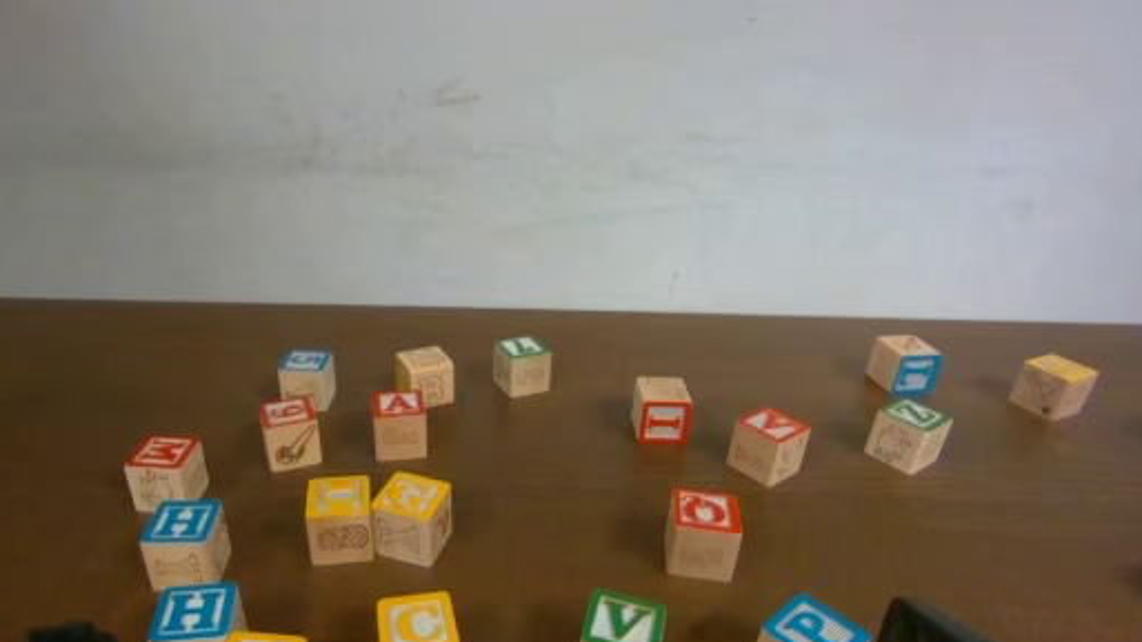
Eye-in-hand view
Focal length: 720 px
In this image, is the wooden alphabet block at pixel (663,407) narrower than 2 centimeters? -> nope
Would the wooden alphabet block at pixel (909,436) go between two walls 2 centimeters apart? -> nope
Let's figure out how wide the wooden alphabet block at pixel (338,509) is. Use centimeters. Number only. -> 3
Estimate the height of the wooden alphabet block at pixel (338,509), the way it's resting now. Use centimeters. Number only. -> 3
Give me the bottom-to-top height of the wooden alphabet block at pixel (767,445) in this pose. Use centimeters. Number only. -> 3
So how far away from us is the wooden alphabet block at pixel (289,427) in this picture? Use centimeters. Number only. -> 41
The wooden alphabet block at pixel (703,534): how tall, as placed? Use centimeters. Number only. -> 3
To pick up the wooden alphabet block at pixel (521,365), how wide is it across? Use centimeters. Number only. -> 4
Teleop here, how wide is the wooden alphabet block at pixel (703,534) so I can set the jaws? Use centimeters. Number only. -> 3
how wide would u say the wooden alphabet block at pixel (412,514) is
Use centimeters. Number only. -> 4
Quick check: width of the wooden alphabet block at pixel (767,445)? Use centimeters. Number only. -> 4
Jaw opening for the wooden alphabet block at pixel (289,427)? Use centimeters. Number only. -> 3
